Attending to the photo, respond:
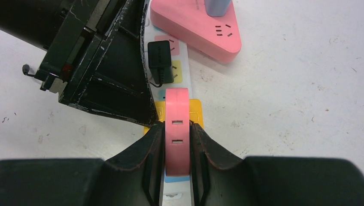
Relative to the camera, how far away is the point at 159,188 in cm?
11.0

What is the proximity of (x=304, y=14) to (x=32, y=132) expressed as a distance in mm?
477

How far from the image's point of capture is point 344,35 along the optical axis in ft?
1.038

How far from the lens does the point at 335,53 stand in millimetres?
308

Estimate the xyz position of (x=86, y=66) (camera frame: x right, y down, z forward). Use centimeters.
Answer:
(-5.9, -2.3, 11.7)

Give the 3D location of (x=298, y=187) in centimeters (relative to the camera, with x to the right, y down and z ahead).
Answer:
(2.0, 1.4, 3.1)

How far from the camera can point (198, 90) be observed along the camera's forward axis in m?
0.285

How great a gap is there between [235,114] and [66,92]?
0.226m

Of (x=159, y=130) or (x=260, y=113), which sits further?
(x=260, y=113)

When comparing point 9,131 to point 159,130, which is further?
point 9,131

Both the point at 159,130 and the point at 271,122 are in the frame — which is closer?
the point at 159,130

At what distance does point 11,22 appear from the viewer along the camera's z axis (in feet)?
0.345

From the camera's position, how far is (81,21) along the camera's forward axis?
10.7cm

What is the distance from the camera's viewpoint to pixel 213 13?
0.248 metres

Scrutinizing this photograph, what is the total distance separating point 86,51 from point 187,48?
0.185 m

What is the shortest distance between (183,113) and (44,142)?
24.2 cm

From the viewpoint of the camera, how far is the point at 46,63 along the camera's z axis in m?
0.104
